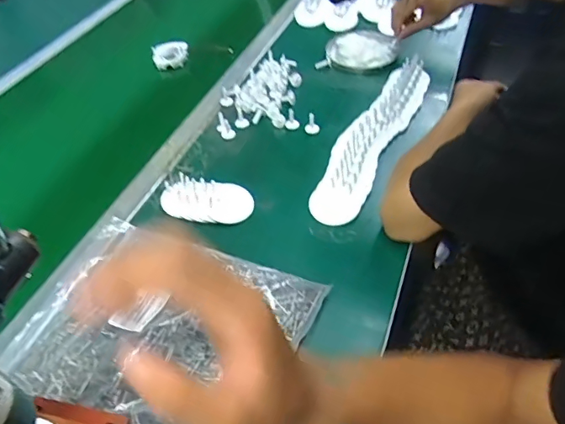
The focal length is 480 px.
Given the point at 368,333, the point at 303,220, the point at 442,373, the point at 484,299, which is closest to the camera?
the point at 442,373

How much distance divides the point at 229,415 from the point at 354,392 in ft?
0.342

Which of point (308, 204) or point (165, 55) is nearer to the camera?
point (308, 204)

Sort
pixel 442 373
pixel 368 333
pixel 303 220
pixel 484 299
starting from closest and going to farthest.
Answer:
pixel 442 373 < pixel 368 333 < pixel 303 220 < pixel 484 299

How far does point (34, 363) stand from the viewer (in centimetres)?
44.9

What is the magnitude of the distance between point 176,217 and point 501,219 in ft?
1.221

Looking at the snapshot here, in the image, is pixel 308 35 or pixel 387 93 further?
pixel 308 35

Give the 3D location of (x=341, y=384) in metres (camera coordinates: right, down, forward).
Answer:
(0.036, 0.104, 0.285)

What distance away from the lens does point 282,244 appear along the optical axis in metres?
0.569

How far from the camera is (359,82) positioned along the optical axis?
790 mm

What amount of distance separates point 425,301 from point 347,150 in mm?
286

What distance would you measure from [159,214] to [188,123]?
0.208m

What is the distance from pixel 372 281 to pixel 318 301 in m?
0.082

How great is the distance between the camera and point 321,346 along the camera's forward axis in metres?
0.501

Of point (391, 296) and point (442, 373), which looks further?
point (391, 296)

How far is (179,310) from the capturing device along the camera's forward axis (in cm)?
21.1

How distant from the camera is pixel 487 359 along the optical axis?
1.230 ft

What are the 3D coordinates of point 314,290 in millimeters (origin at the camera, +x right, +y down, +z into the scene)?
(33, 81, 490)

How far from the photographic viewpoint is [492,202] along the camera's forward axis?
1.530 feet

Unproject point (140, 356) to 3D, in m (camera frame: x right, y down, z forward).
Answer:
(-0.061, 0.062, 0.205)

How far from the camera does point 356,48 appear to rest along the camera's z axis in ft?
2.810

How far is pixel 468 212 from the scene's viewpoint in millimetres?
484

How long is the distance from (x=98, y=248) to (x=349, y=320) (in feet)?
0.971
